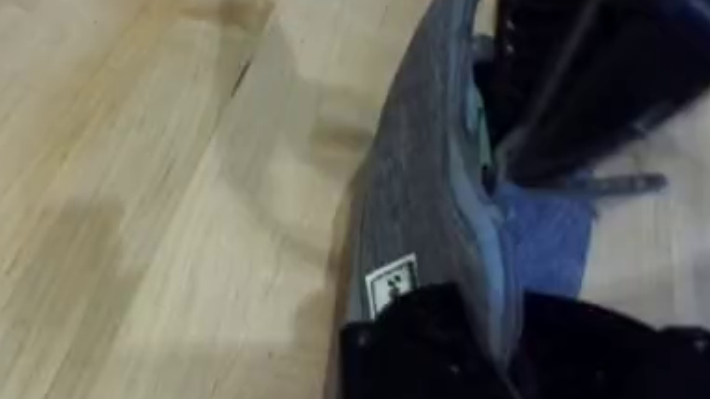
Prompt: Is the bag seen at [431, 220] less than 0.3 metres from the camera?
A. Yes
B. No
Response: A

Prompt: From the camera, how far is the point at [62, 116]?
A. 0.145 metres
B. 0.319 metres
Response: B

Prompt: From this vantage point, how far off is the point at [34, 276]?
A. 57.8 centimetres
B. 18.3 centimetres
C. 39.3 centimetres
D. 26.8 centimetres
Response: D

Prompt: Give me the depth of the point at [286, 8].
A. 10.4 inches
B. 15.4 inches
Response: B

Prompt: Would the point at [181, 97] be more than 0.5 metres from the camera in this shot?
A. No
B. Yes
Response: A

